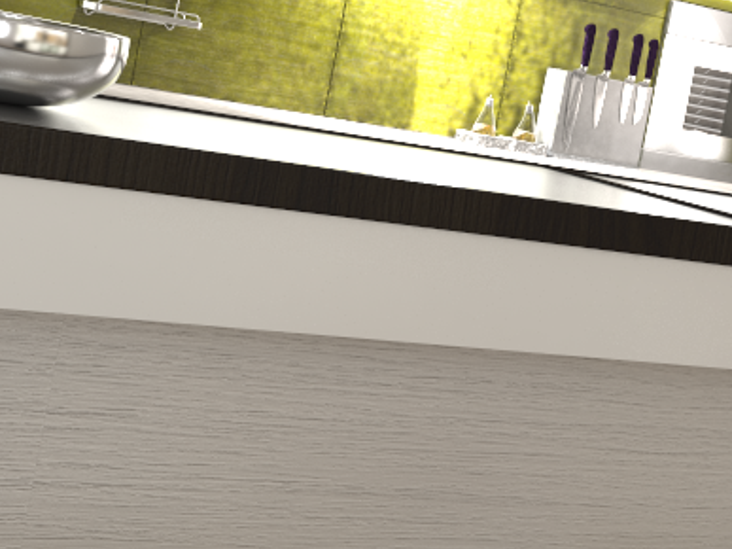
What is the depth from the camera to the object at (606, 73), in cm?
429.4
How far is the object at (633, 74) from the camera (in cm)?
433.8
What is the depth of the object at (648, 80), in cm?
436.4
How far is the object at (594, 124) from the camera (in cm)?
434.7
